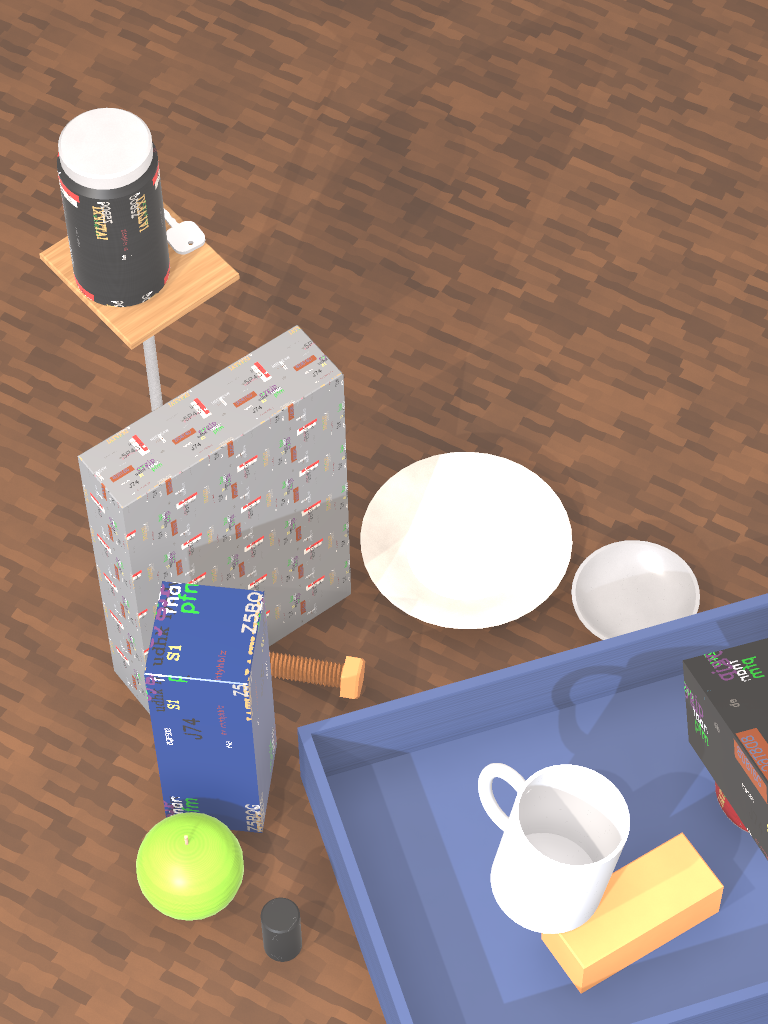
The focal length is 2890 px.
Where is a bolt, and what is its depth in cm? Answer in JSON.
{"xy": [321, 672], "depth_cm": 218.7}
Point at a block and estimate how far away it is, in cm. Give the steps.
Location: (639, 913)
Edge pixels: (556, 957), (708, 866)
Size in pixels = √((708 − 556)² + (957 − 866)²) = 177 px
True size ≈ 12.6 cm
Distance = focal length × true size / size in pixels = 2890 × 12.6 / 177 = 205.7 cm
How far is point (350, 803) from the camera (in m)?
2.146
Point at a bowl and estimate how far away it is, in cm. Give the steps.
Location: (633, 588)
Edge pixels: (572, 601), (690, 568)
Size in pixels = √((690 − 572)² + (601 − 568)²) = 123 px
True size ≈ 9.7 cm
Distance = focal length × true size / size in pixels = 2890 × 9.7 / 123 = 227.9 cm
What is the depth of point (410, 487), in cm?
228.9
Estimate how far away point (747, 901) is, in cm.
209.9
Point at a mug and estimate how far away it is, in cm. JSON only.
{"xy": [563, 832], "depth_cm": 206.7}
